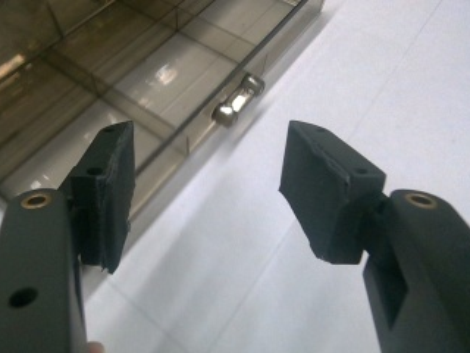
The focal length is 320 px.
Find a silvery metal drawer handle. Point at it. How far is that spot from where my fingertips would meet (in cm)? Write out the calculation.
Where the fingertips would meet: pixel (203, 162), depth ~ 10.8 cm
Silvery metal drawer handle: pixel (225, 115), depth ~ 15.4 cm
Ahead = object depth - fingertip depth = 15.4 - 10.8 = 4.6 cm
Right of the fingertips ~ 1.3 cm
Down from the fingertips ~ -2.5 cm
Total distance = sqrt(ahead**2 + right**2 + down**2) = sqrt(4.6**2 + 1.3**2 + (-2.5)**2) = 5.4 cm
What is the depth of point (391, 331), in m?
0.063
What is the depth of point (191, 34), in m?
0.208
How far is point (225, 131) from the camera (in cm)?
17.0
